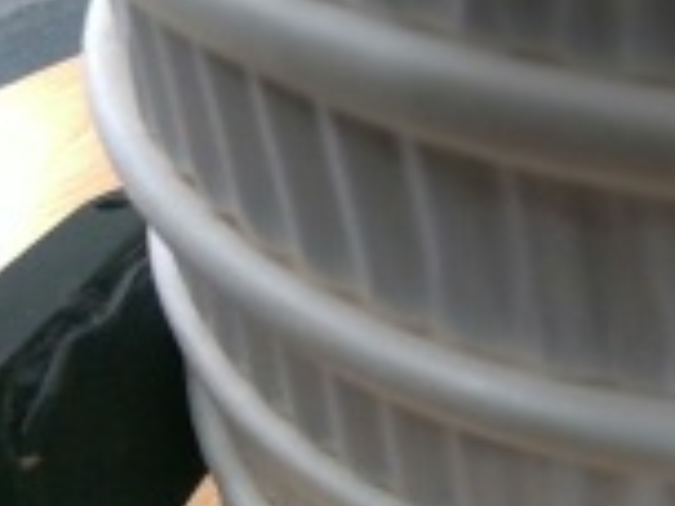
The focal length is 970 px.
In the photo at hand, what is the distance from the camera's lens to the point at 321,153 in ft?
0.166

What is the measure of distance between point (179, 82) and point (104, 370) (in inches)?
1.34

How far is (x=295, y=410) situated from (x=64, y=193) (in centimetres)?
33.8

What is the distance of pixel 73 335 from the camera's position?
0.081 m

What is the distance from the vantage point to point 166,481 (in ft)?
0.298

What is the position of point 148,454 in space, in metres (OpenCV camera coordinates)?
(-0.015, 0.017, 0.089)

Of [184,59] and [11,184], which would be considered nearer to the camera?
[184,59]

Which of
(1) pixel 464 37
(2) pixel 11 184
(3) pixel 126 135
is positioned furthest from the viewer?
(2) pixel 11 184

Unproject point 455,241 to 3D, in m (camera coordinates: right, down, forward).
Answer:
(0.006, -0.001, 0.049)

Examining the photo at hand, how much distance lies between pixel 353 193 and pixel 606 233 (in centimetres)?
1.3

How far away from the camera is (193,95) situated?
0.182 feet

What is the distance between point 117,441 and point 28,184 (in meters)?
0.324

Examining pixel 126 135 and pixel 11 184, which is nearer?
pixel 126 135

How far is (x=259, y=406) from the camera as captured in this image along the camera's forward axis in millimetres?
68

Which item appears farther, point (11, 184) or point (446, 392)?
point (11, 184)

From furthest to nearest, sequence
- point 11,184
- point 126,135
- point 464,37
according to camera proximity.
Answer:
point 11,184 → point 126,135 → point 464,37

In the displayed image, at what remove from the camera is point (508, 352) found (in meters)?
0.051

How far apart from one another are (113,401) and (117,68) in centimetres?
2.9

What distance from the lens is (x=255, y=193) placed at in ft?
0.182

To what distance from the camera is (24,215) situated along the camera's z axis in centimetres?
37.9

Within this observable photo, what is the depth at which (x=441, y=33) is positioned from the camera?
0.143ft

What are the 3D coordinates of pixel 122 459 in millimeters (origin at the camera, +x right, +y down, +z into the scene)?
(-17, 17, 86)
